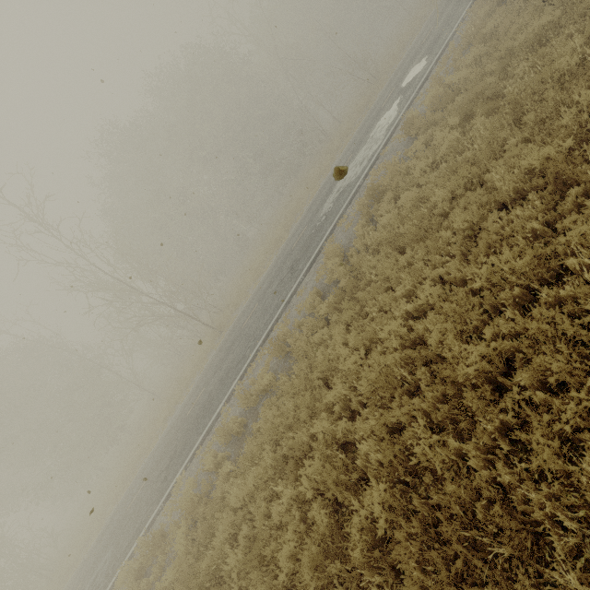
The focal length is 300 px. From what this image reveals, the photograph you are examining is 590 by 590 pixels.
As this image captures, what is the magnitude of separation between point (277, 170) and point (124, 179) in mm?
14926

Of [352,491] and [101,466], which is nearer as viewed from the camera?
[352,491]

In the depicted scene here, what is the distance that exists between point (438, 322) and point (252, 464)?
5406mm

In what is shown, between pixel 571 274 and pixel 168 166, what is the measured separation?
34859mm

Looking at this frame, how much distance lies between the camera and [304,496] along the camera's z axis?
5.22 meters

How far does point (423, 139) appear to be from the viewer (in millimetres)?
9391

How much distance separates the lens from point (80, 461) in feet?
84.4

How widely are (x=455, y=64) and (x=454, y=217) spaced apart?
27.1ft

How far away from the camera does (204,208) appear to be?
30656mm

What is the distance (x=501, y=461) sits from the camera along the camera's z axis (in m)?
3.11

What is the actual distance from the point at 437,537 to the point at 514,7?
44.5 feet

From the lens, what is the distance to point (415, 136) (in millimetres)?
10742

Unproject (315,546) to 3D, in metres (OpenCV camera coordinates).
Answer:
(0.29, 3.52, 4.14)

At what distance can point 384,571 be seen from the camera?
334 centimetres

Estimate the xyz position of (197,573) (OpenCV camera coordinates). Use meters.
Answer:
(-1.87, 5.36, 5.67)

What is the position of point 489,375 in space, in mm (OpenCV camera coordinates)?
(2441, 1010, 3693)

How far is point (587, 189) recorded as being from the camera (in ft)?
13.2

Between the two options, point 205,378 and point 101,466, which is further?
point 101,466

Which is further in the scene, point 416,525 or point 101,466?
point 101,466

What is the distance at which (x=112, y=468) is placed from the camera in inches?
984

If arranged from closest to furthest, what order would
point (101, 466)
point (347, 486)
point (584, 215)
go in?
point (584, 215) < point (347, 486) < point (101, 466)

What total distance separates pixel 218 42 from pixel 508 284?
1365 inches

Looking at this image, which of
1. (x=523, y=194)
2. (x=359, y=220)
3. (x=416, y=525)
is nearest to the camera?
(x=416, y=525)
